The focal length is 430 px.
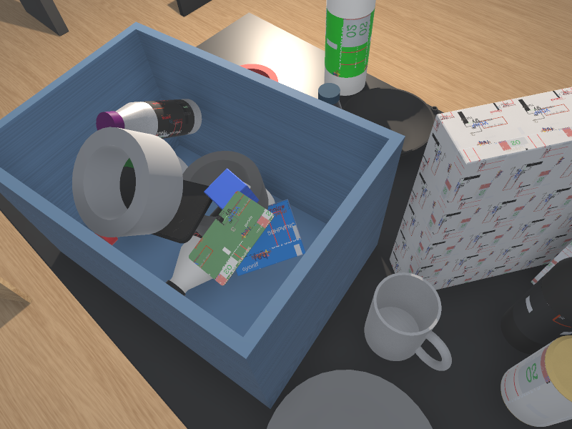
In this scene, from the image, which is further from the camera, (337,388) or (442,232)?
(337,388)

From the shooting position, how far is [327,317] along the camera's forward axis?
0.540 m

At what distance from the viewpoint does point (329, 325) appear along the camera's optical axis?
0.550 meters

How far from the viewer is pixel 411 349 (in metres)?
0.487

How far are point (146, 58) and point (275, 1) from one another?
1.980 m

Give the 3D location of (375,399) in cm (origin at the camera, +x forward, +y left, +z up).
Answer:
(48.8, -10.2, -21.0)

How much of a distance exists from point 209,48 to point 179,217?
528mm

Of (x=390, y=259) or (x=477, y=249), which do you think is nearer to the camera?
(x=477, y=249)

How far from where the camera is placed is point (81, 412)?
1.238 meters

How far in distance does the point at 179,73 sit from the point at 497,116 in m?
0.391

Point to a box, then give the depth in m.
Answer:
(490, 191), 0.383 m

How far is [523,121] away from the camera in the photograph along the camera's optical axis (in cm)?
35.8

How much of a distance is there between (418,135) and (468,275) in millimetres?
257

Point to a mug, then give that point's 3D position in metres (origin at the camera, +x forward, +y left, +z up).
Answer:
(405,314), at (0.549, -0.153, -0.127)

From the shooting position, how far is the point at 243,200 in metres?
0.443

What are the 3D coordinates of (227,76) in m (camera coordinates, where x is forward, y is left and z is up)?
(0.508, 0.069, 0.162)

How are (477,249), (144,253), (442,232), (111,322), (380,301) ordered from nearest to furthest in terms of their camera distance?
(442,232) < (477,249) < (380,301) < (111,322) < (144,253)

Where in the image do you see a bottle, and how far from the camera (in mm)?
[154, 117], 502 mm

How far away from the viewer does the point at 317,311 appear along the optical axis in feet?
1.529

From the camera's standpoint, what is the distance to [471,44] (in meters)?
2.043
